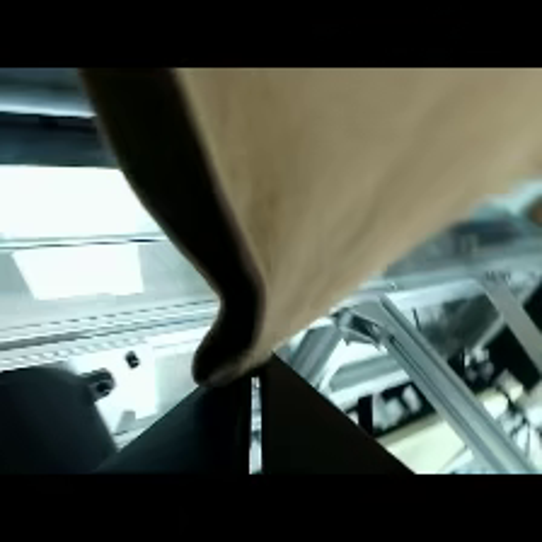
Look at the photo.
Question: Tell me if point (13,158) is farther away than point (30,235).
Answer: No

Question: Tell me if point (18,85) is farther away than point (52,252).
Answer: No

Question: Tell me if point (44,90) is farther away than point (22,264).
Answer: No

Question: Let me know the depth of point (22,238). (Unit: mm) Digits only.
Answer: 281

Question: What's the as-the-crow-flies distance from point (22,238) to point (18,85)? (Unit: mm) Digits only.
Answer: 83

